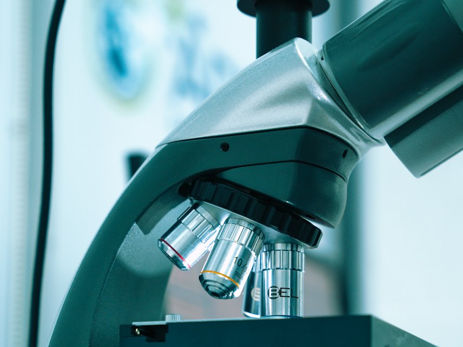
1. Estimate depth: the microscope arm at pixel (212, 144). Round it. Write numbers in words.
fifty centimetres
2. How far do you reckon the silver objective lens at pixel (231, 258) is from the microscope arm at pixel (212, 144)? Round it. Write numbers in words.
six centimetres
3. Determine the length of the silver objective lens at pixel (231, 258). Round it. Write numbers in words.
four centimetres
